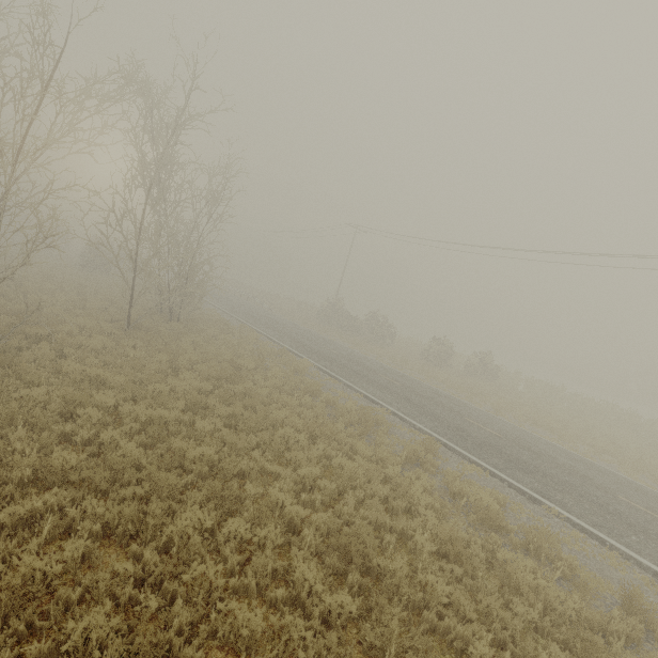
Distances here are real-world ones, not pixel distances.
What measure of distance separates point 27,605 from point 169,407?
5.82m

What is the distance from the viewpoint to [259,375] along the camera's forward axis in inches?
566

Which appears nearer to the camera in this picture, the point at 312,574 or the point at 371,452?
the point at 312,574

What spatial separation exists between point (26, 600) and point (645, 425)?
32843 mm

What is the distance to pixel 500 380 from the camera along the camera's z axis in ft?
100

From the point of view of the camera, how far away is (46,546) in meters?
5.10

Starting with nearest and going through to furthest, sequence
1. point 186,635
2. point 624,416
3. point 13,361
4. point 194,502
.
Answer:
point 186,635, point 194,502, point 13,361, point 624,416

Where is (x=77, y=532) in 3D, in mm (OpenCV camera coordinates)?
(-3766, 3061, 5078)

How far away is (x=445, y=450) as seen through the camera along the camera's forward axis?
12.3 meters

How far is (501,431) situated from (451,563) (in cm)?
1048

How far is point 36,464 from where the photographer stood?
6.14 m

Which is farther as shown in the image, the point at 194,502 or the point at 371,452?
the point at 371,452

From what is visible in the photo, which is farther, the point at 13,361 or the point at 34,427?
the point at 13,361

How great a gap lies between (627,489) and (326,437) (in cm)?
1141

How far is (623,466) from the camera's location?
15.6 metres

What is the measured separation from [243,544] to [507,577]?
17.9 feet

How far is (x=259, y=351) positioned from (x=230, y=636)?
14551mm

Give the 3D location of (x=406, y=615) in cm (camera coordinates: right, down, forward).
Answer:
(126, 469, 553)

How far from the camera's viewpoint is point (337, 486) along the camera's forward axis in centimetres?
815

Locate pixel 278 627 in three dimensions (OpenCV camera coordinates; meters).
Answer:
(-0.65, 3.86, 4.37)

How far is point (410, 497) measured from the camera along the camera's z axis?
8.24 m

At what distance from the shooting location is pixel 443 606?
5.82m

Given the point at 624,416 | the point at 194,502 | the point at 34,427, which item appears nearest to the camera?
the point at 194,502
